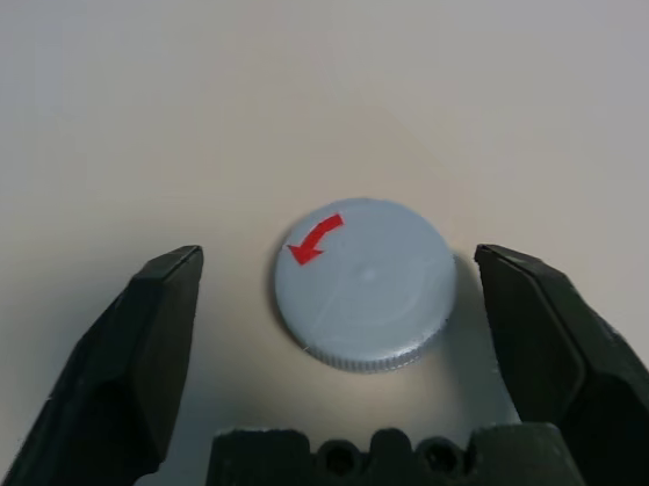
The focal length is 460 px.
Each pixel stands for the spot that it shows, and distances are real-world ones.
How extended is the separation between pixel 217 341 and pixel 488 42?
151 mm

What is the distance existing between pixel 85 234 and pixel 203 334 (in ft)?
0.187

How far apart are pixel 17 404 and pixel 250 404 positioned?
6.7cm

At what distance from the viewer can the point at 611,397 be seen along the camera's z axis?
77 mm

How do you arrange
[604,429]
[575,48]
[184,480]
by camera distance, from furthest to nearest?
[575,48]
[184,480]
[604,429]

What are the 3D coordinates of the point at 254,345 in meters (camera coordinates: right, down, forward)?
(-0.020, 0.030, 0.134)

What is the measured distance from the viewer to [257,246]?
0.485ft

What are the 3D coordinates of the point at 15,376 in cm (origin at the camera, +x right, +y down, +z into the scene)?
(-9.1, 4.0, 13.1)

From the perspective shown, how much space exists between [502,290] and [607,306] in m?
0.046

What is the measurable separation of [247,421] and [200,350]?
2.5 centimetres

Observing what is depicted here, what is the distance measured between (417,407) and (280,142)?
0.099 metres

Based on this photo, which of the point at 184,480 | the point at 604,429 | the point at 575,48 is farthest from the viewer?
the point at 575,48

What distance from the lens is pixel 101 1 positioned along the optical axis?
20.8 centimetres

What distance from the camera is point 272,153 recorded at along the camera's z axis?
0.163 m

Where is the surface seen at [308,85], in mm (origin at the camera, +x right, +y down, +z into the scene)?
(-6, -61, 176)

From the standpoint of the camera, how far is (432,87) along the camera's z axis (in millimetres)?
172

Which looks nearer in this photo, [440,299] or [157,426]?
[157,426]

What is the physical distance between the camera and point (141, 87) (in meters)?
0.180

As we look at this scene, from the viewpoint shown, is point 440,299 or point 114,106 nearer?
point 440,299

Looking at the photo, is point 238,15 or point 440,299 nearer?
point 440,299

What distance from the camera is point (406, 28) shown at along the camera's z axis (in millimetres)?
186

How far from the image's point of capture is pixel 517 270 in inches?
4.09

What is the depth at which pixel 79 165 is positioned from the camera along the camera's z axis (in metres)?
0.165
